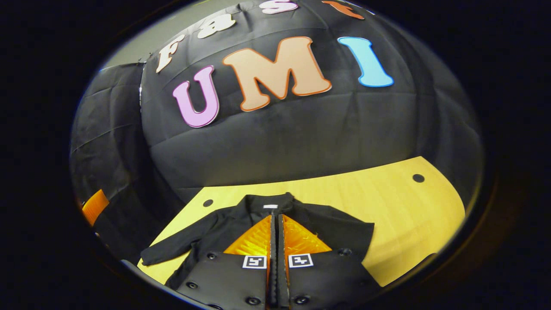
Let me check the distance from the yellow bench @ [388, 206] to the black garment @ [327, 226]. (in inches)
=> 7.6 inches
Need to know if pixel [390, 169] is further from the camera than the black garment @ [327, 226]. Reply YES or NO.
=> YES
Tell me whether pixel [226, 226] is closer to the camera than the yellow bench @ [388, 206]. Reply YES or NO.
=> NO
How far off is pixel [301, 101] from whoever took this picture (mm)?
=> 449 millimeters
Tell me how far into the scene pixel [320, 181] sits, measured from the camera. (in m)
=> 0.515 meters
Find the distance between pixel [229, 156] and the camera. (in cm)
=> 63.1 centimeters
